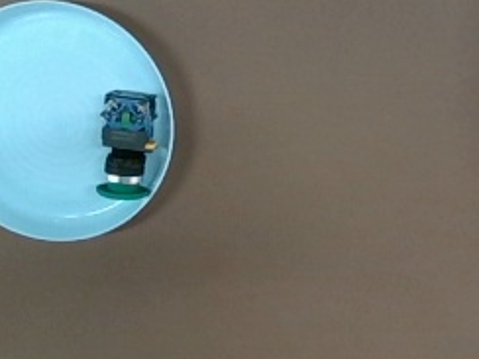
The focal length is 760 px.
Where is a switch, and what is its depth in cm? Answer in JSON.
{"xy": [130, 146], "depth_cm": 55.4}
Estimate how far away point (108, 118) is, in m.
0.555
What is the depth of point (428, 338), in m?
0.607
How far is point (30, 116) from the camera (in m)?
0.589
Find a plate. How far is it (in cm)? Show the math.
Pixel: (10, 126)
Edge pixels: (52, 0), (52, 240)
Size in pixels = 240 - 0 = 240 px
Actual size ≈ 18.4 cm
Distance from the camera = focal length × actual size / size in pixels = 760 × 18.4 / 240 = 58.3 cm
